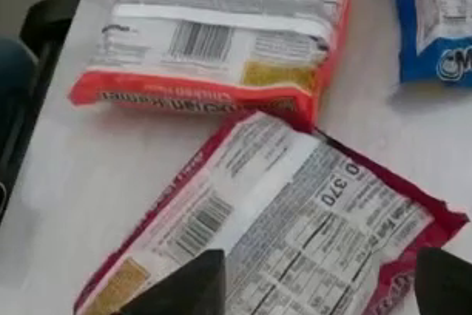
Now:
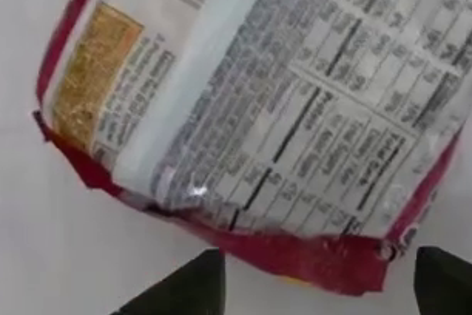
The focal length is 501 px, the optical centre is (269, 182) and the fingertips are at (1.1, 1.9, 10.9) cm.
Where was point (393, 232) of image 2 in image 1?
out of view
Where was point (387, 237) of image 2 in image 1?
out of view
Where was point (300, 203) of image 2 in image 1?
out of view
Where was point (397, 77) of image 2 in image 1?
out of view
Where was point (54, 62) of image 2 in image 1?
[91, 290]
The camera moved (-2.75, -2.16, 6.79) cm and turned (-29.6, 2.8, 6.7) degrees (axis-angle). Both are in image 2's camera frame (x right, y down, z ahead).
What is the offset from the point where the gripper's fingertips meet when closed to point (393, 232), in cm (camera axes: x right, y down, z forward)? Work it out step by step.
Same point in image 1: out of view, so can't triangulate
Depth: about 11.5 cm
Right of the camera = (x - centre x) * depth / focal length = (393 - 269) * 11.5 / 501 = 2.8 cm
Down from the camera = (y - centre y) * depth / focal length = (232 - 182) * 11.5 / 501 = 1.1 cm
From the fingertips = (right, down, depth) - fingertips = (2.8, 1.1, 11.5) - (1.1, 1.9, 10.9) = (1.7, -0.8, 0.6) cm
Would the fingertips close on that exact spot? maybe
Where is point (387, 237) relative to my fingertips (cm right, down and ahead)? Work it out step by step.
Same point in image 1: out of view, so can't triangulate
Depth: about 11.5 cm
Right of the camera = (x - centre x) * depth / focal length = (387 - 269) * 11.5 / 501 = 2.7 cm
Down from the camera = (y - centre y) * depth / focal length = (237 - 182) * 11.5 / 501 = 1.3 cm
From the fingertips = (right, down, depth) - fingertips = (2.7, 1.3, 11.5) - (1.1, 1.9, 10.9) = (1.6, -0.6, 0.6) cm
Would the fingertips close on that exact spot? maybe
